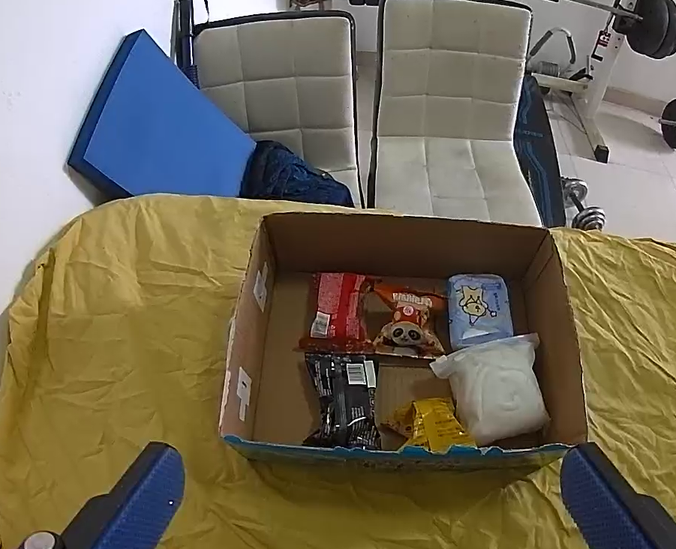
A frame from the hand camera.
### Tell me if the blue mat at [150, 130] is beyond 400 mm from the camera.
Yes

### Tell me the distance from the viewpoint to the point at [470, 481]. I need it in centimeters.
42.7 cm.

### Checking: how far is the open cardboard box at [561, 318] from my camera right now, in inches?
It's 17.2 in away.

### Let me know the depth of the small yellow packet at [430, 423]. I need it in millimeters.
It's roughly 420 mm from the lens.

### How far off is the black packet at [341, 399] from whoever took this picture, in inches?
Its depth is about 18.1 in.

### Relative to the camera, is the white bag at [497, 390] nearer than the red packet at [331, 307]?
Yes

